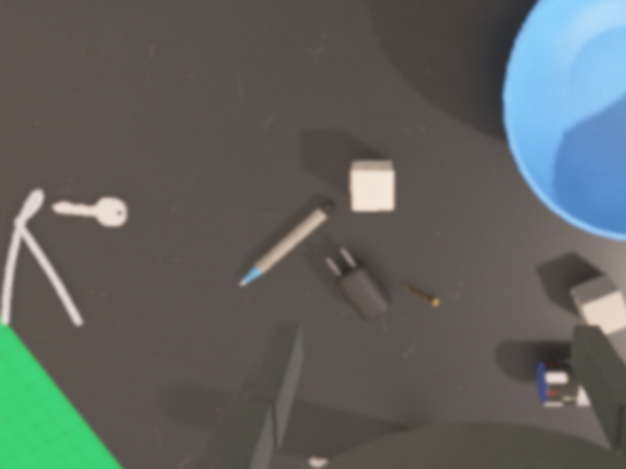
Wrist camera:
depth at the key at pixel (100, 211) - 492 mm
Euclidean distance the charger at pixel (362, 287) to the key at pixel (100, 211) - 196 mm
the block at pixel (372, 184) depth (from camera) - 440 mm
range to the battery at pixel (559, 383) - 476 mm
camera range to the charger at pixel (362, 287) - 473 mm
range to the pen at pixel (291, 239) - 480 mm
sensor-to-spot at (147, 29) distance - 447 mm
